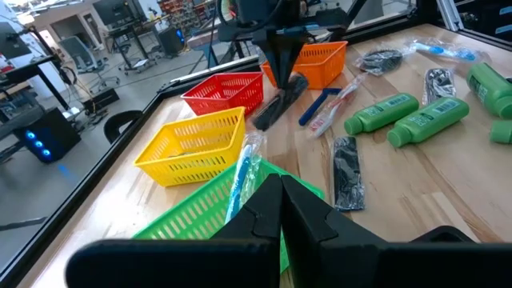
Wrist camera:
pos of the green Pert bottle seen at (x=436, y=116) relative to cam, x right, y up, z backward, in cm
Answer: (20.9, 3.5, -30.0)
